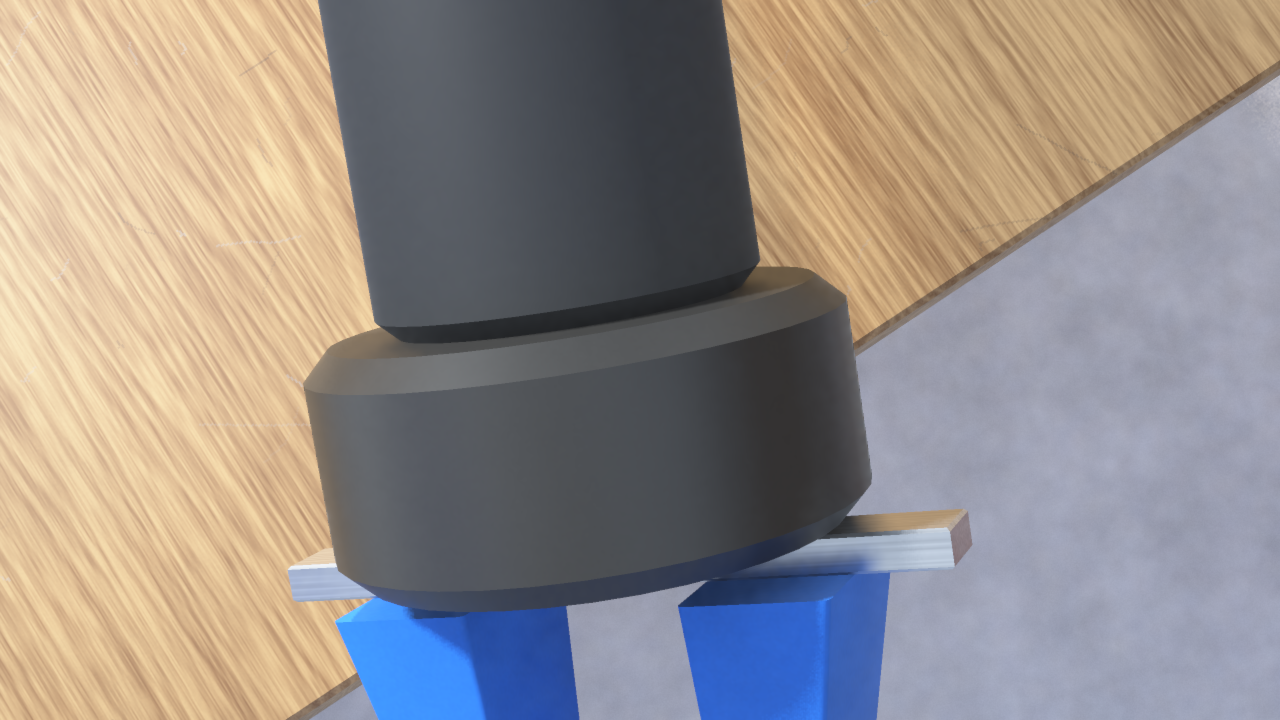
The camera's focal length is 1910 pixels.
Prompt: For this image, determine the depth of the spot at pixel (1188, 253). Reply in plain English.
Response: Close to 52.4 in.

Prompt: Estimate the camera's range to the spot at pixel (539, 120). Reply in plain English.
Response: Its depth is about 9.9 in.

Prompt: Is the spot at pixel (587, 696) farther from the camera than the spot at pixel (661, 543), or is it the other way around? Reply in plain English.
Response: The spot at pixel (587, 696) sits farther back.

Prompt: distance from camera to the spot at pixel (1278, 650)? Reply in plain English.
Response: Its depth is about 50.8 in.

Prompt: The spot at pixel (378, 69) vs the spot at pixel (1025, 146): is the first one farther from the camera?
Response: no

